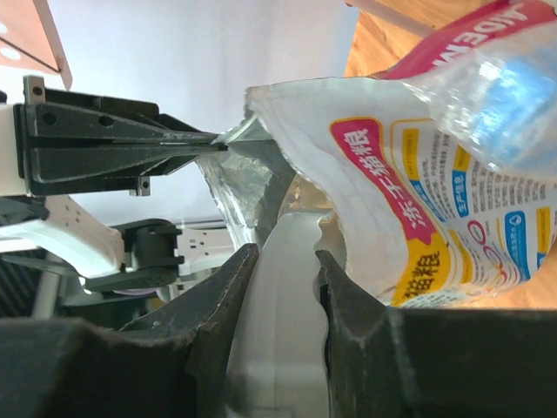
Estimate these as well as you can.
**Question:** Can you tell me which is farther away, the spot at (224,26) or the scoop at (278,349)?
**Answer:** the spot at (224,26)

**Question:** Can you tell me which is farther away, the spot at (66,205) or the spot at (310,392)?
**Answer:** the spot at (66,205)

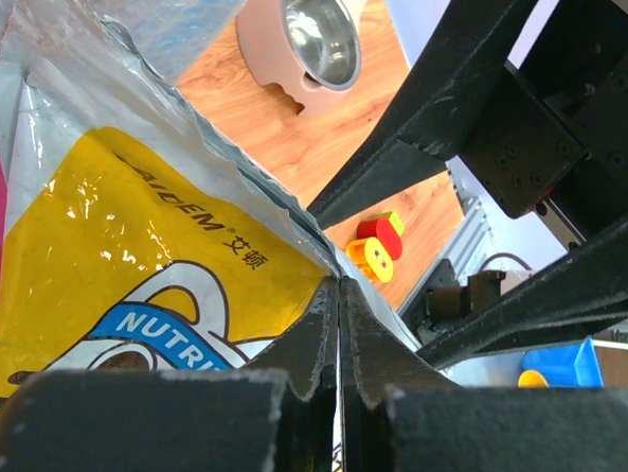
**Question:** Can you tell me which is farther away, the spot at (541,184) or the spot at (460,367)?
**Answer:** the spot at (460,367)

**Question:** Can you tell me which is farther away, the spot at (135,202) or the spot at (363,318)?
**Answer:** the spot at (135,202)

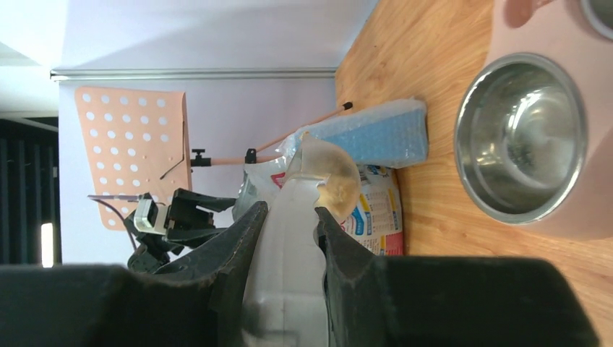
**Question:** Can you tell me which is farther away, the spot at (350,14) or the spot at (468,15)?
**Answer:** the spot at (350,14)

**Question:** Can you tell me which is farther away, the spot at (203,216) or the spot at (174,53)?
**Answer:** the spot at (174,53)

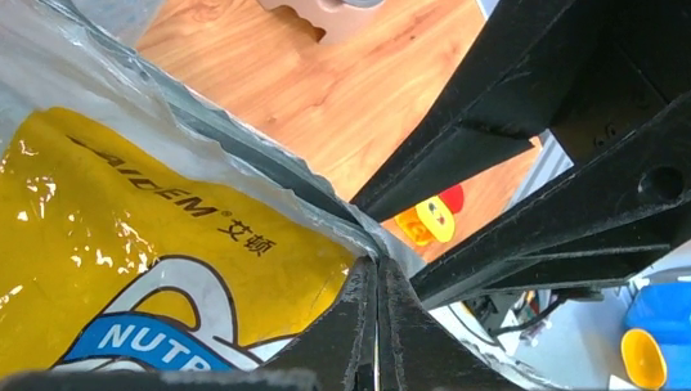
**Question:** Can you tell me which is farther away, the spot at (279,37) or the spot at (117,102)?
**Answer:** the spot at (279,37)

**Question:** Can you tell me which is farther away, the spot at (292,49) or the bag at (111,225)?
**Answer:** the spot at (292,49)

